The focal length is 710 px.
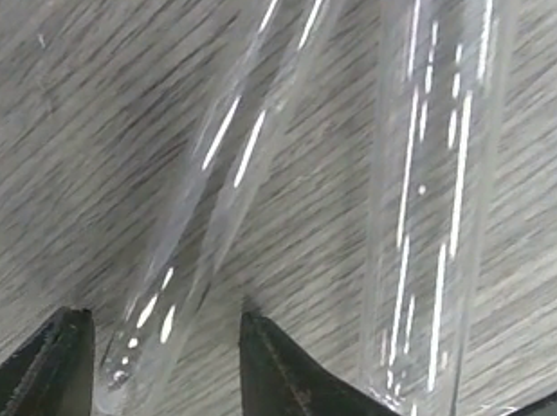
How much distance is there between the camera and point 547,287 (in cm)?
14.8

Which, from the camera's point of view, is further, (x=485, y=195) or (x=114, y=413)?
(x=114, y=413)

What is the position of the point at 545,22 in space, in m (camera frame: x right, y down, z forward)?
(0.044, -0.031, 0.127)

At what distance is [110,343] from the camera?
0.501 ft

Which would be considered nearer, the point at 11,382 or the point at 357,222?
the point at 11,382

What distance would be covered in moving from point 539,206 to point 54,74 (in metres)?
0.094

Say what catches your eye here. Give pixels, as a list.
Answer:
- thin glass tube (237,139)

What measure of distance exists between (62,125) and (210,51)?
0.104 feet

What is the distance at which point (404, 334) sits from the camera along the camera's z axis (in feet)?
0.499

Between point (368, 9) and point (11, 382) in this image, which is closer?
point (11, 382)

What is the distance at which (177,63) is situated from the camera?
0.419ft

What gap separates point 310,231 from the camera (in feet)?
0.467

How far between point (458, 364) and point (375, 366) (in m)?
0.017

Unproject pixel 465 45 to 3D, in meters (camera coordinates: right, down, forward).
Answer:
(0.032, -0.028, 0.128)

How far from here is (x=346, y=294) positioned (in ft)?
0.486

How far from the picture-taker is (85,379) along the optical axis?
0.430 feet

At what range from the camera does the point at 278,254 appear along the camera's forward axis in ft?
0.473

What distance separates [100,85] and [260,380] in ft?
0.199
